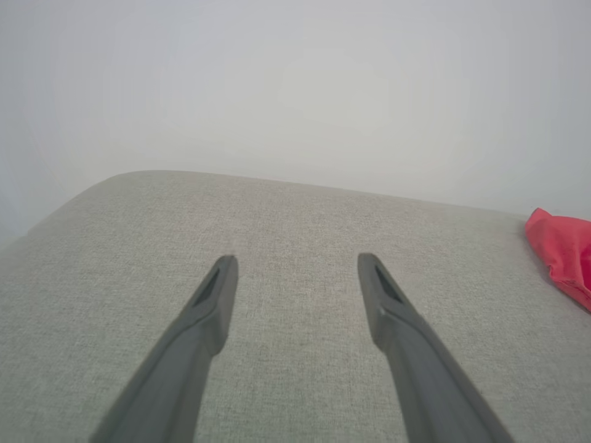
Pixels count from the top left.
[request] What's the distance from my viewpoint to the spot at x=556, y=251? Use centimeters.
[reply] The depth is 32.5 cm.
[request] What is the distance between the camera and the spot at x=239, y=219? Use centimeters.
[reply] Approximately 36.7 cm.
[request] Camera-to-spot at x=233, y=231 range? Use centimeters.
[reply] It's roughly 34.4 cm from the lens.
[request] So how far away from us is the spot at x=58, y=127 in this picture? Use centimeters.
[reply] I'd say 60.7 cm.
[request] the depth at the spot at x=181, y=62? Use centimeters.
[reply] 53.8 cm from the camera.
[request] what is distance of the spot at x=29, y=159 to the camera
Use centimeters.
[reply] 64.6 cm or so.
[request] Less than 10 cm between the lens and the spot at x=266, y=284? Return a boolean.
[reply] false
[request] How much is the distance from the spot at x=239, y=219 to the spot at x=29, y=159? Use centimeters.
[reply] Straight line: 59.8 cm.
